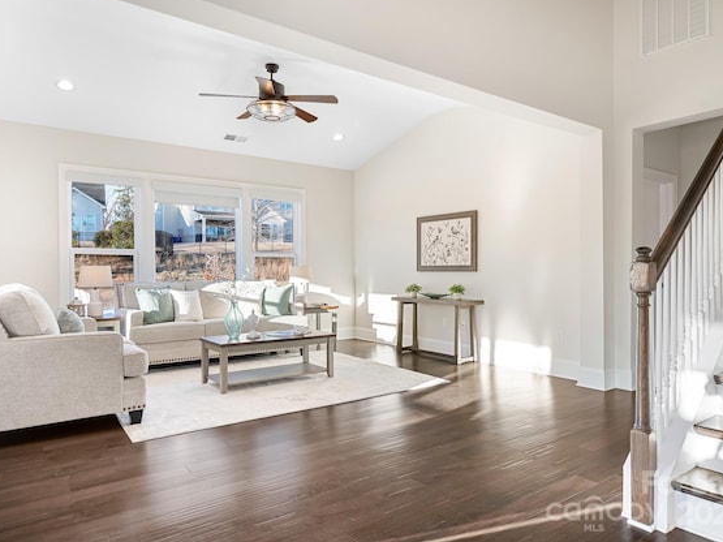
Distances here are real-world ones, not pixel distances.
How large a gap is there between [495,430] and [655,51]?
3.67m

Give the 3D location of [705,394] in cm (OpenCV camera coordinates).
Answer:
(165, 59, 238)

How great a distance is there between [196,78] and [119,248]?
238cm

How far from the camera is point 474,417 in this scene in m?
3.76

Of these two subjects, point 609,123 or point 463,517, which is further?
point 609,123

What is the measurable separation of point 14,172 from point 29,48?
1653 mm

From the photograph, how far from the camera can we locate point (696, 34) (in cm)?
418

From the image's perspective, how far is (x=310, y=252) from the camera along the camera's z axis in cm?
768

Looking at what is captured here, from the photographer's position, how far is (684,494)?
2.15 metres

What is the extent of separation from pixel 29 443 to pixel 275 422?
1605 millimetres

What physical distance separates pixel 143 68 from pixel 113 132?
1.38 metres

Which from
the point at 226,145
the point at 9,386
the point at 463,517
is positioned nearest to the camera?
the point at 463,517

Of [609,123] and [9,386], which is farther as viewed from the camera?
[609,123]

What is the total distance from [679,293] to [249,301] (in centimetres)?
521

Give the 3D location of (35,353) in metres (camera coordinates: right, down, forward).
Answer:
(-2.13, 0.54, 3.22)

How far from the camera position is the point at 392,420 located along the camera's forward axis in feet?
12.2

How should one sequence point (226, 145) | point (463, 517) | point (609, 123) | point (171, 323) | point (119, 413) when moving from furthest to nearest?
point (226, 145) → point (171, 323) → point (609, 123) → point (119, 413) → point (463, 517)

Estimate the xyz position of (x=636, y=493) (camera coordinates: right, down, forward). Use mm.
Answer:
(1219, 985, 2198)

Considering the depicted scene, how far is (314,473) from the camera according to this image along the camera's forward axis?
274 centimetres

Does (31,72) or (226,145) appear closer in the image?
(31,72)

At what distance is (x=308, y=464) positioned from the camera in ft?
9.42

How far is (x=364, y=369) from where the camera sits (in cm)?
552

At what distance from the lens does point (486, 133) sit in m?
6.02
